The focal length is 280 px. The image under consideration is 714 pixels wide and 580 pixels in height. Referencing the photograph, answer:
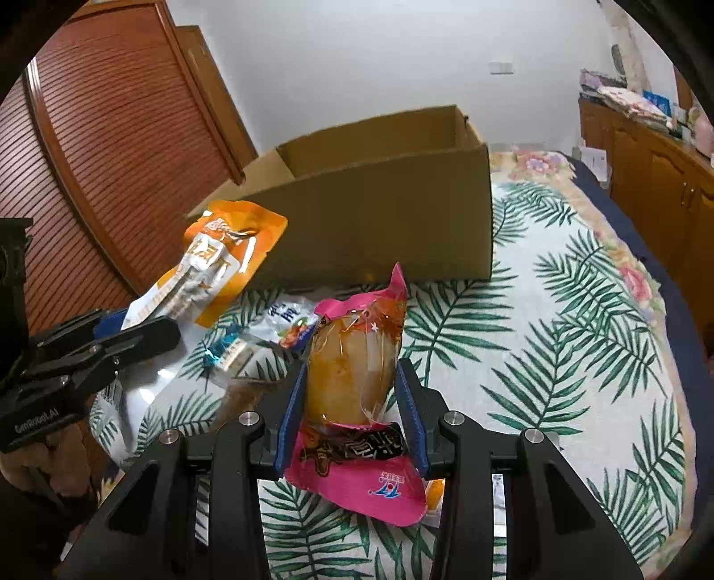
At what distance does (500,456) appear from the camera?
0.198 feet

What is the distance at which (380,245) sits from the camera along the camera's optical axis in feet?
0.76

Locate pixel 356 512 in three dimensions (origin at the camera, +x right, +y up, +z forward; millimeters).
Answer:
(4, -133, 130)

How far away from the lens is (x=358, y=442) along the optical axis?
0.10 m

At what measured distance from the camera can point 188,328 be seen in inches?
5.19

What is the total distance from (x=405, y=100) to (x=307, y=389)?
200.2 cm

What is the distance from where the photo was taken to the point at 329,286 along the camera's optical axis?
291mm

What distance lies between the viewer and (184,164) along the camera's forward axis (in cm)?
85.0

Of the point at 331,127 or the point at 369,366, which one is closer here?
the point at 369,366

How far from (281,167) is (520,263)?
1.280 ft

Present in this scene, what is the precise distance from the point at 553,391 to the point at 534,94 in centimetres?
210.2

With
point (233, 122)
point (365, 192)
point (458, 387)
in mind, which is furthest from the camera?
point (233, 122)

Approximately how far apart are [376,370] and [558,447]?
0.444ft

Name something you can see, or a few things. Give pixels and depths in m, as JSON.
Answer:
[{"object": "pink packet", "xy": [357, 402], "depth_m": 0.097}]

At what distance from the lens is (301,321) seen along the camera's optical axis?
244mm

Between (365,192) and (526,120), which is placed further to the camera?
(526,120)

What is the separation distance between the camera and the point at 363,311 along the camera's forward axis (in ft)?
0.37

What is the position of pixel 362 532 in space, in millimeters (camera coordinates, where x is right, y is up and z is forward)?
(7, -141, 119)
